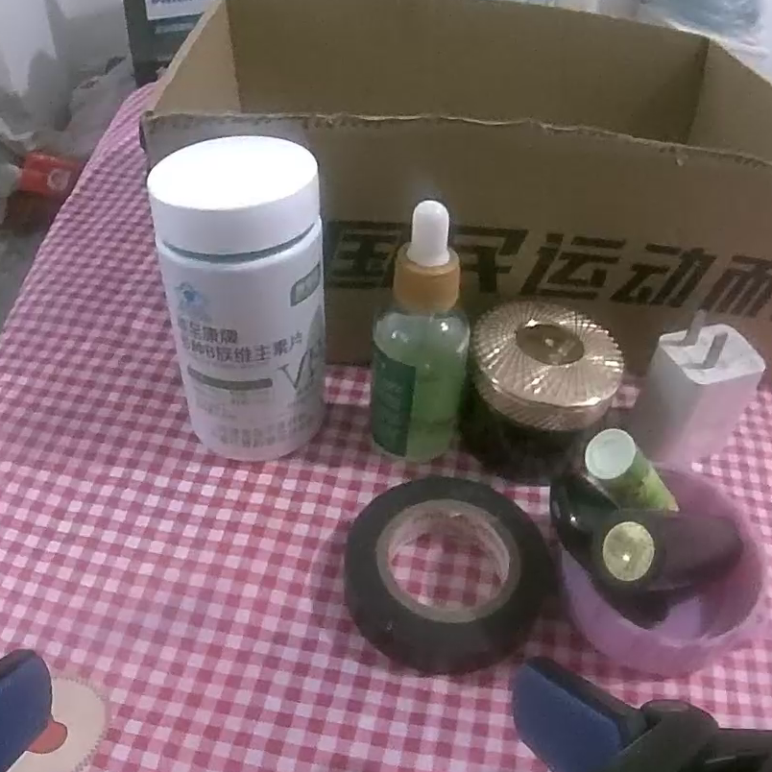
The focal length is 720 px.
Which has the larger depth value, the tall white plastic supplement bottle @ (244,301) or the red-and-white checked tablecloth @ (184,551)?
the red-and-white checked tablecloth
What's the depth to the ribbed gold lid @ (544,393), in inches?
8.9 inches
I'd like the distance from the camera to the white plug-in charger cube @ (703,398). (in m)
0.225 meters
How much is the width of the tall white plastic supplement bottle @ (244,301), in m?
0.049 meters
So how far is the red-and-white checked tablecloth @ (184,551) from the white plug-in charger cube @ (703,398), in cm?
19.2 centimeters
